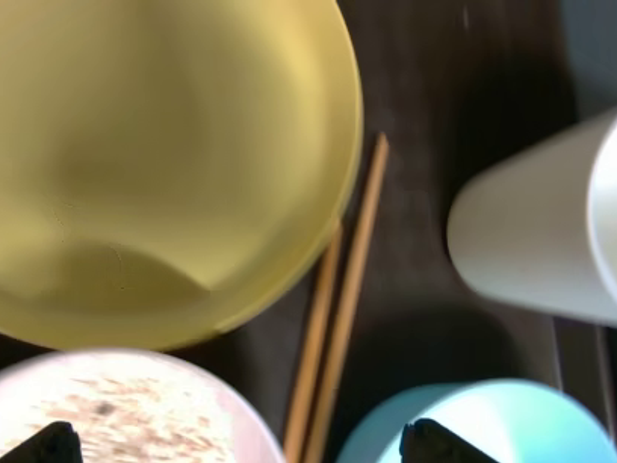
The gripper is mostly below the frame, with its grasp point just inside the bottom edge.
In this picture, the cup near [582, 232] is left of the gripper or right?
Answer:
I'm going with right.
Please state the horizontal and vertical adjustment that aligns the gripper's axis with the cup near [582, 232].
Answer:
Move the gripper 0.097 meters to the right and 0.023 meters up.
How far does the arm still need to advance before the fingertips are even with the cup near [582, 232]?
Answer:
Roughly 0.057 meters.
